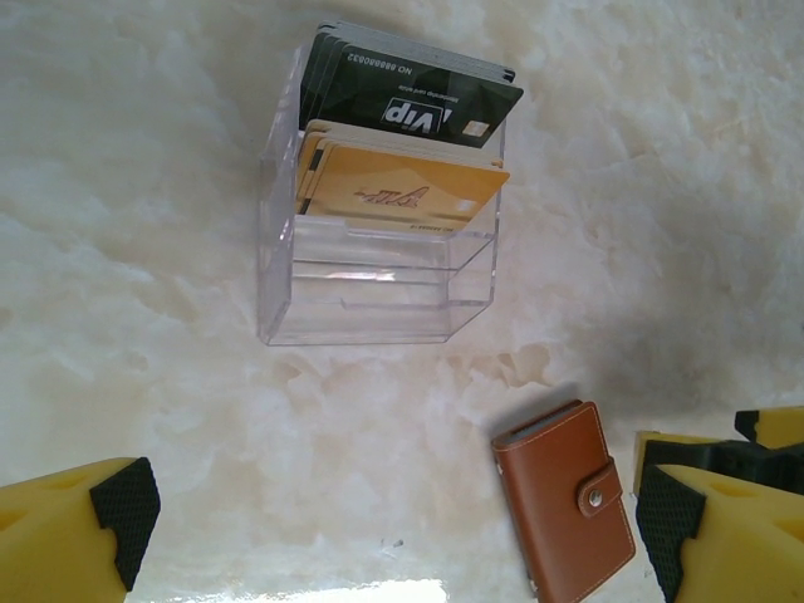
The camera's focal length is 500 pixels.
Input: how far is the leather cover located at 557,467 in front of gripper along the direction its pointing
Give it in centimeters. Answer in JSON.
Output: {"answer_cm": 14.7}
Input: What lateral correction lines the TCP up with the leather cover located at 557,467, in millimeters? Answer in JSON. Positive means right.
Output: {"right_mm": 93}
